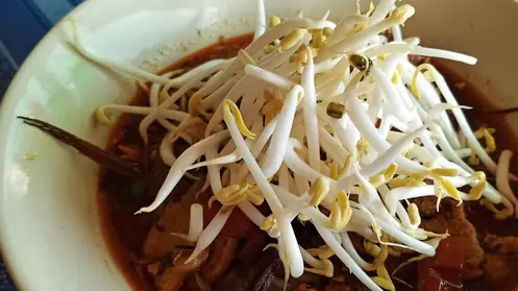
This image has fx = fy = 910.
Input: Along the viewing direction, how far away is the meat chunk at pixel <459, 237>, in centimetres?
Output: about 29 cm
